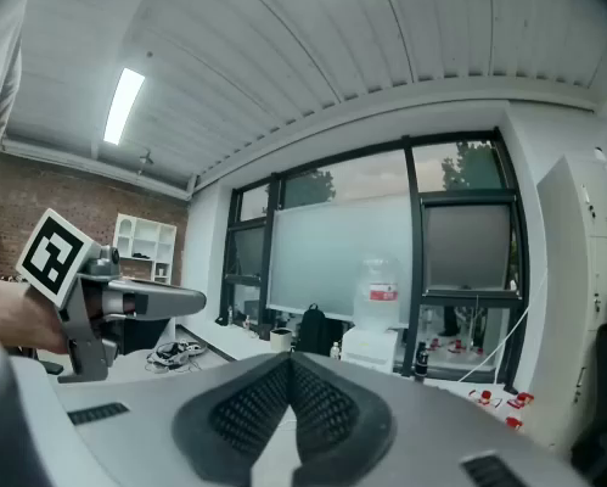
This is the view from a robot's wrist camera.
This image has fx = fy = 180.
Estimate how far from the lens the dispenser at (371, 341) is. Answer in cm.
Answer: The depth is 89.6 centimeters.
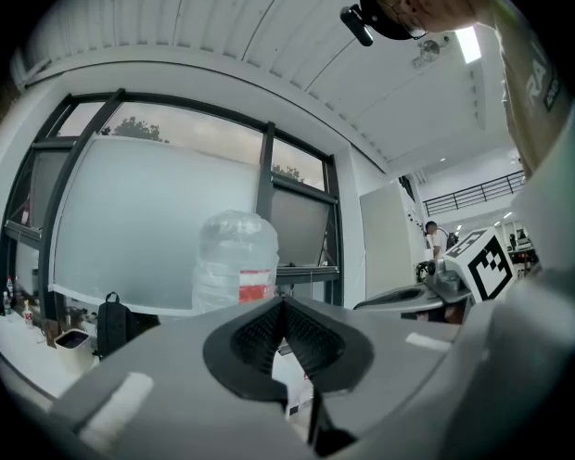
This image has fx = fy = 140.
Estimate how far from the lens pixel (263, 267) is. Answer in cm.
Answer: The depth is 39.6 centimeters.
